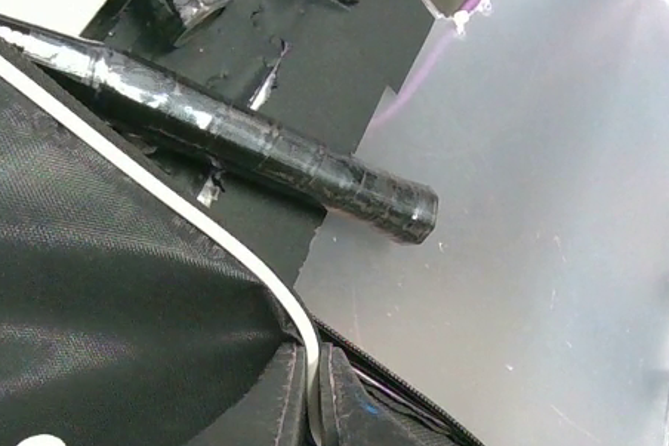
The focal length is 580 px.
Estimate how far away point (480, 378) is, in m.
0.33
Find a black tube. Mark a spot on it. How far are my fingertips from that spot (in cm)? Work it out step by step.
Where the fingertips would meet: at (313, 360), depth ≈ 14.9 cm
Black tube: at (141, 95), depth ≈ 19.8 cm
Ahead = object depth − fingertip depth = 19.8 − 14.9 = 4.9 cm
Right of the fingertips ≈ -5.9 cm
Down from the fingertips ≈ -8.4 cm
Total distance = √(ahead² + right² + down²) = √(4.9² + (-5.9)² + (-8.4)²) = 11.4 cm
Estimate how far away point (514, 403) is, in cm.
34.9
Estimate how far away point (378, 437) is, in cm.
8.8
